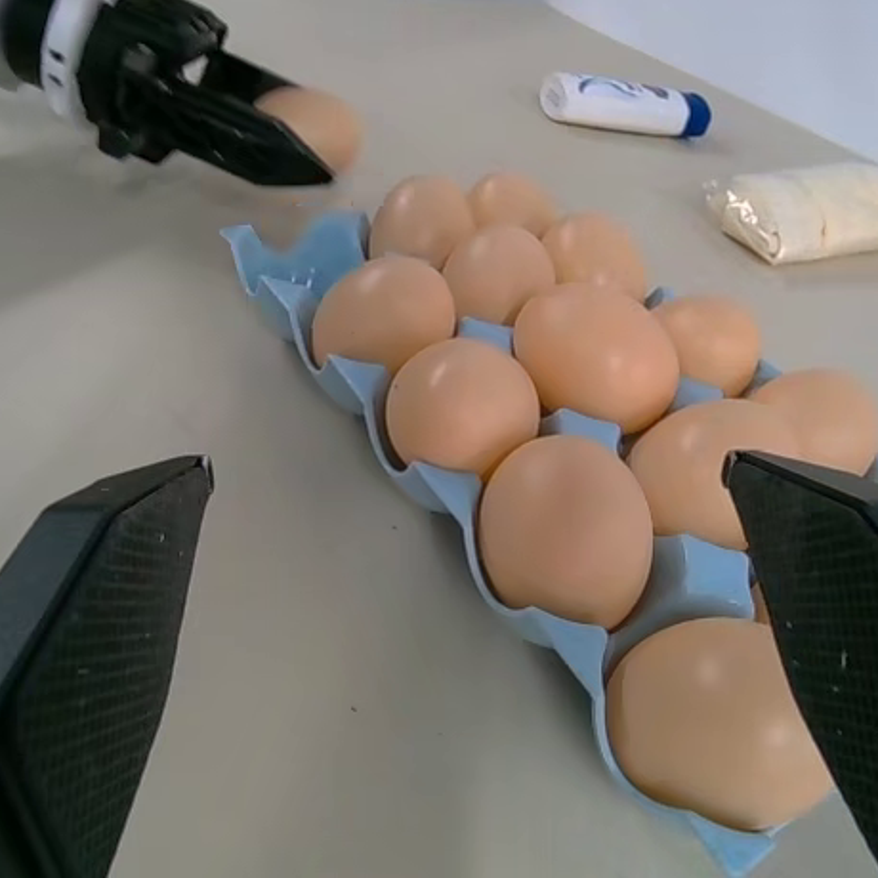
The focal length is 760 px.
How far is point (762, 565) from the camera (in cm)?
9.5
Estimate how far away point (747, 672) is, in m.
0.16
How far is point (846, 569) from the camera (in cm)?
7.6
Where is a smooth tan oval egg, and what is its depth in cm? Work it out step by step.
Position in the image: (594, 352)
Opposite edges: (515, 331), (678, 377)
Apparent span = √((678 - 515)² + (377 - 331)²) = 169 px
Physical span ≈ 5.1 cm
Depth = focal length · physical span / apparent span = 760 · 5.1 / 169 = 22.9 cm
